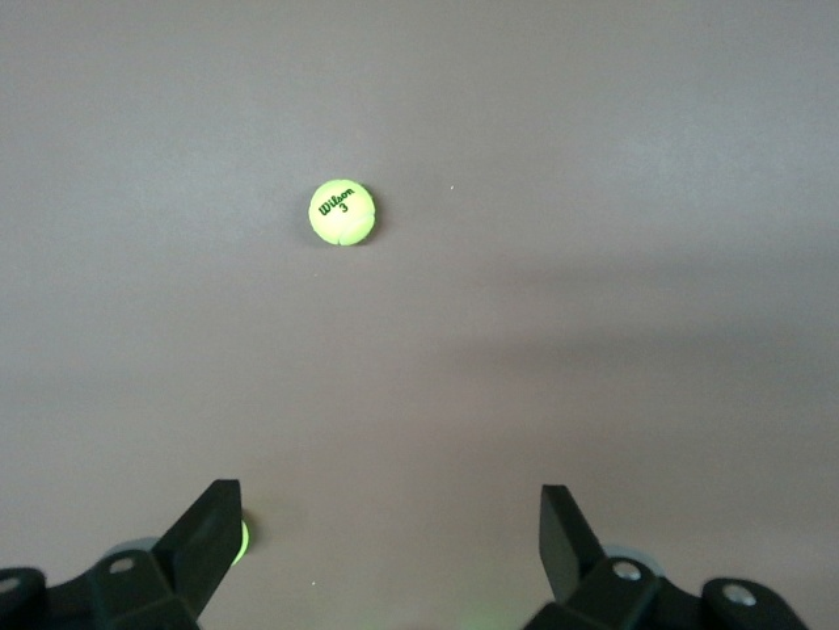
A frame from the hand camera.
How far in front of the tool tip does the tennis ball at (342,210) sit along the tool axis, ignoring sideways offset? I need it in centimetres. I'd say 36.0 cm.
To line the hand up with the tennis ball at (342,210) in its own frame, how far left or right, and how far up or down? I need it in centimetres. It's 7.1 cm left and 14.2 cm up.
